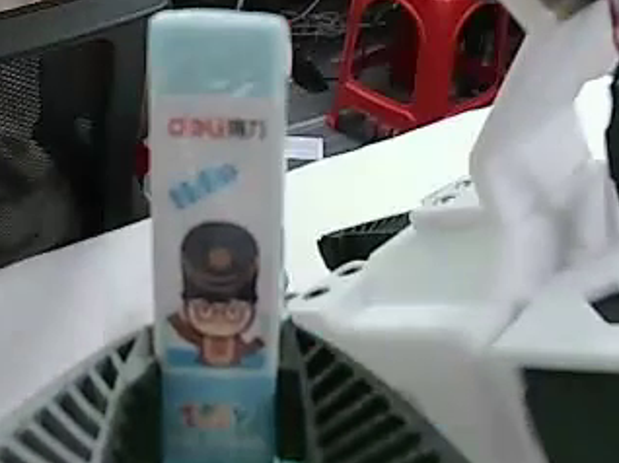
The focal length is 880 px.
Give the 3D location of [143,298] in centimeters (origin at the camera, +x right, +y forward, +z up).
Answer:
(-10.1, 53.2, -4.1)

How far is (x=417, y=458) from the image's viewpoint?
103 millimetres

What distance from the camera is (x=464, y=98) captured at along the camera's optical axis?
1945 mm

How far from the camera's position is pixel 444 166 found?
0.67 m

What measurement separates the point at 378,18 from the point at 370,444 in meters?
2.01

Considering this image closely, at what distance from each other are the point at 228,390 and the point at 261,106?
41mm

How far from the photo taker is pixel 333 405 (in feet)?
0.38

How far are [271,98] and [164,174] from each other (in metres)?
0.02

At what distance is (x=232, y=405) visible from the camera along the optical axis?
0.414 ft

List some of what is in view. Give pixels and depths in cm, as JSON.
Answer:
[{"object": "eraser", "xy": [220, 214], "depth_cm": 12.0}]

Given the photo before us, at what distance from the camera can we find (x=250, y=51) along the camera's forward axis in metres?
0.12

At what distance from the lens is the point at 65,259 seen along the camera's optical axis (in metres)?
0.56

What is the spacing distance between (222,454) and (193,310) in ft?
0.07

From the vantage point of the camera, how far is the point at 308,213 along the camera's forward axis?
2.017 ft

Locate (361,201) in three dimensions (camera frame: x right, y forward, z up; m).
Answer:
(0.036, 0.628, 0.022)
